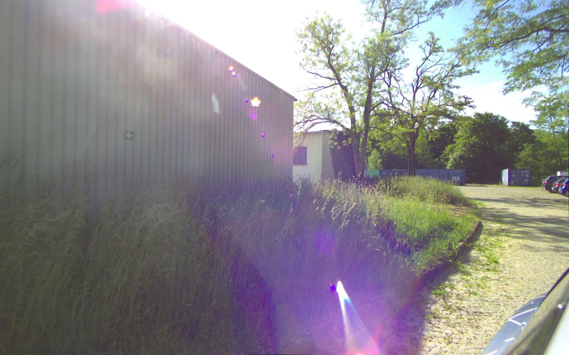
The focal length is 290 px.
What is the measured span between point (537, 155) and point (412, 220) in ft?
253

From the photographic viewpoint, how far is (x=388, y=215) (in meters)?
6.29

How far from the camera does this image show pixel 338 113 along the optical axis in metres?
18.9

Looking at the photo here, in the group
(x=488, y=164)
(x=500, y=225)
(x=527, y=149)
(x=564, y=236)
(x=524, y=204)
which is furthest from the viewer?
(x=527, y=149)

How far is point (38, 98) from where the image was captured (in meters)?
4.94

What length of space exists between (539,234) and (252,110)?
888 cm

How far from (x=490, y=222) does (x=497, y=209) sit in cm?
516

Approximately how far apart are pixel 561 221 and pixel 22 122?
15108mm

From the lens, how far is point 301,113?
59.8 ft

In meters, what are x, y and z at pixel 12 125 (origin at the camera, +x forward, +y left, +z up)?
(4.67, 4.25, 0.74)

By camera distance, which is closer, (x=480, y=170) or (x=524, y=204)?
(x=524, y=204)

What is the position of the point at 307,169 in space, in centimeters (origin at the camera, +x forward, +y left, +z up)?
(2275, -206, 33)

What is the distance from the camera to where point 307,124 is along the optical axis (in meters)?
20.3

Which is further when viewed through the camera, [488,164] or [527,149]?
[527,149]

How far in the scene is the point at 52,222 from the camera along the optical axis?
10.3 feet

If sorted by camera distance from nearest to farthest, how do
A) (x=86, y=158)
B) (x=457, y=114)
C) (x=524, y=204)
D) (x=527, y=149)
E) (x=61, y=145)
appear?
1. (x=61, y=145)
2. (x=86, y=158)
3. (x=524, y=204)
4. (x=457, y=114)
5. (x=527, y=149)

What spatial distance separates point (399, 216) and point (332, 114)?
13349 mm

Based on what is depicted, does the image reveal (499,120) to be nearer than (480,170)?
Yes

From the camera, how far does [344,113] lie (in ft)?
67.0

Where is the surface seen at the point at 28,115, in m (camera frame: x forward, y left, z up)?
(4.84, 4.14, 0.92)

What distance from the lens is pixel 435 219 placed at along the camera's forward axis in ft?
22.0

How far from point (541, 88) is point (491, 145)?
5339 cm

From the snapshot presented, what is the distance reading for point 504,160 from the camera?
2226 inches
